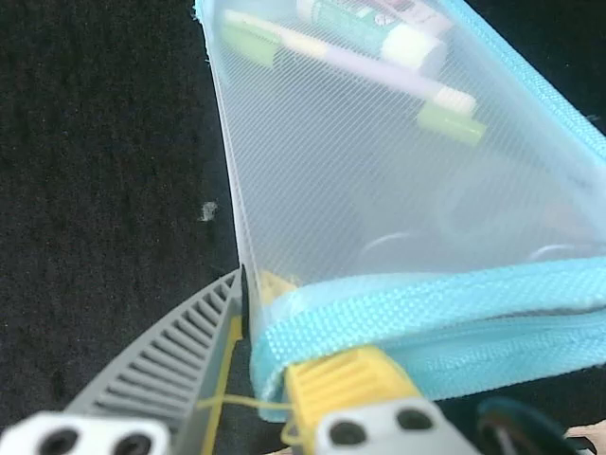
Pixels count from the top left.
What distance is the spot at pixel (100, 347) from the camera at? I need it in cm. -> 28.0
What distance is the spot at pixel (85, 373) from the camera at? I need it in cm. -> 27.9
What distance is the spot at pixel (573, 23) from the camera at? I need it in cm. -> 26.0
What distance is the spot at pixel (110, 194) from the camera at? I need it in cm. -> 27.7
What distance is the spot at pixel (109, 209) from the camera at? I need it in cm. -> 27.7
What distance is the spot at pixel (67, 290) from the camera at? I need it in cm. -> 28.1
